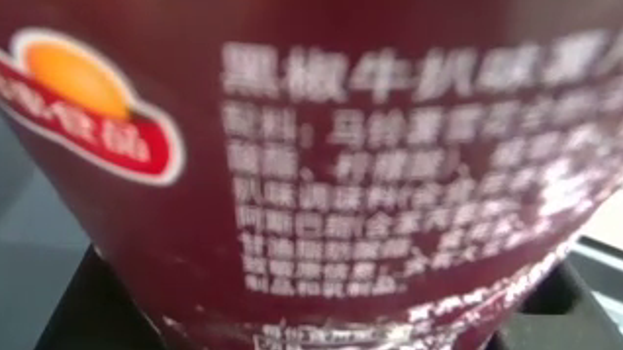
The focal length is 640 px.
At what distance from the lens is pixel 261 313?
5.7 centimetres

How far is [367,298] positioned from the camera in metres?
0.053

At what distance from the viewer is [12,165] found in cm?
28.0

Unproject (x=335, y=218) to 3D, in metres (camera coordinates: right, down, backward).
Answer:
(0.002, 0.003, -0.044)

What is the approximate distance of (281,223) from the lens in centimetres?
4.5

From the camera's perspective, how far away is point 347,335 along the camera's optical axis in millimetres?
59

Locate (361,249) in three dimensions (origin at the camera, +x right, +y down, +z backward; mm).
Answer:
(3, 5, -47)

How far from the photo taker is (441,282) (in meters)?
0.053

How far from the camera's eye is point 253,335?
0.199ft

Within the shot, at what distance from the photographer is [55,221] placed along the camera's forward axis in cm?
27.0

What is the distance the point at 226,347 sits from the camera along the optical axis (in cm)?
6.5

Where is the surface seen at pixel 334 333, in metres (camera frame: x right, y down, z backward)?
(0.002, 0.014, -0.059)
